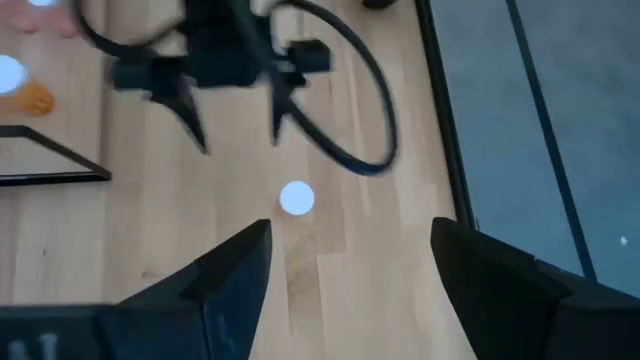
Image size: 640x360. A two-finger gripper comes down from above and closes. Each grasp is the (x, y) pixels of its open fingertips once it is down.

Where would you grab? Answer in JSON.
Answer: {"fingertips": [[276, 186], [311, 216]]}

